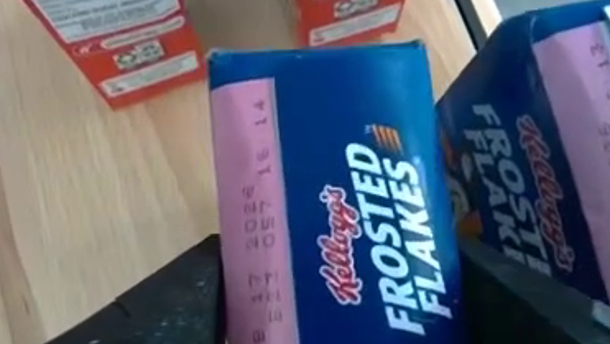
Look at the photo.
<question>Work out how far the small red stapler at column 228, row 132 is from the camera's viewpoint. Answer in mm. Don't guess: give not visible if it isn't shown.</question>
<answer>not visible</answer>
<question>Which is more close to camera, the blue box at column 334, row 292 or the surface at column 143, row 267? Don't guess: give not visible if it isn't shown.</question>
<answer>the blue box at column 334, row 292</answer>
<question>Depth to the surface at column 459, row 249, please. Answer in mm.</question>
<answer>about 96 millimetres</answer>
<question>Identify the one closer to the camera: the surface at column 336, row 102 or the surface at column 99, row 267.</question>
<answer>the surface at column 336, row 102</answer>
